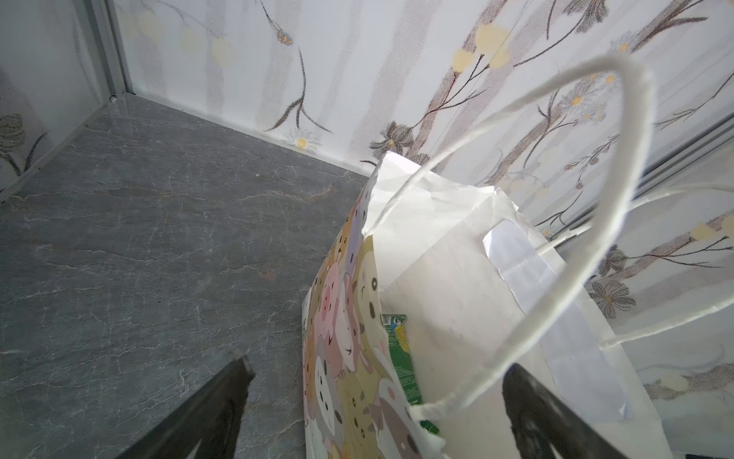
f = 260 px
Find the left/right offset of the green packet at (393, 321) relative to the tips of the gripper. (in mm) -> Right 28 millimeters.
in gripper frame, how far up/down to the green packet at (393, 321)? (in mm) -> Down 170 millimeters.
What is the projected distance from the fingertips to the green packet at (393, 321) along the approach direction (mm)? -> Around 191 millimeters.
